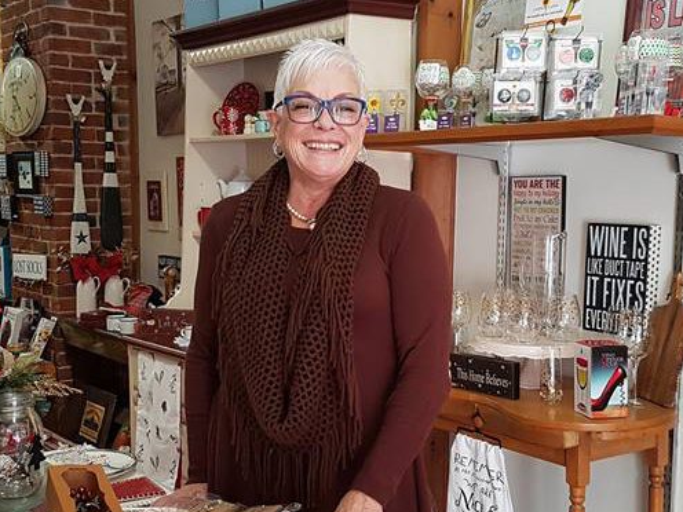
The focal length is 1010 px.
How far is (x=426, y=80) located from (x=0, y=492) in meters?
1.95

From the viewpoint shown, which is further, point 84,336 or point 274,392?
point 84,336

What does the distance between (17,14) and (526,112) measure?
3694 mm

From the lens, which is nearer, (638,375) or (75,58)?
(638,375)

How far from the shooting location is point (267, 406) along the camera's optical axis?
6.18ft

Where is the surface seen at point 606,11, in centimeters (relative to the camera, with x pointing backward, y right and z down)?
(-299, 78, -72)

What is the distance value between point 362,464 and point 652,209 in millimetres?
1444

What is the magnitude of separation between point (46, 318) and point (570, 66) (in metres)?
3.38

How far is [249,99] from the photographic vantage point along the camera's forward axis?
4.20 m

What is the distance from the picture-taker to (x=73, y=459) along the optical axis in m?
2.04

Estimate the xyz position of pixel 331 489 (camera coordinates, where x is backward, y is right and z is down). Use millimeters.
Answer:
(-1879, -19, 438)

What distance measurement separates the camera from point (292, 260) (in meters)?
1.91

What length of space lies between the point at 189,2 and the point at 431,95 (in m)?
1.57

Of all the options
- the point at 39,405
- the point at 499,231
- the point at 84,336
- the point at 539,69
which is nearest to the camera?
the point at 39,405

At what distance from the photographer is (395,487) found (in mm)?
1803

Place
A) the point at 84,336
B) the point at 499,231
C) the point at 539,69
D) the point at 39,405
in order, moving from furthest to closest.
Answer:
the point at 84,336, the point at 499,231, the point at 539,69, the point at 39,405

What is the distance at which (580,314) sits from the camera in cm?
309

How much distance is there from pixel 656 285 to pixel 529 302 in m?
0.36

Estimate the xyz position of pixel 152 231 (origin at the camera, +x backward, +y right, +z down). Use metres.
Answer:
(-5.40, -1.01, -0.13)

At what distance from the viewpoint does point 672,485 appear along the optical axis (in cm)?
287

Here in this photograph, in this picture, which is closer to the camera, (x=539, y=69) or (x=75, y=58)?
(x=539, y=69)

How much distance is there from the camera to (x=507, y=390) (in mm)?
2756

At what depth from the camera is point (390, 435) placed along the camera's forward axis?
1.80 meters
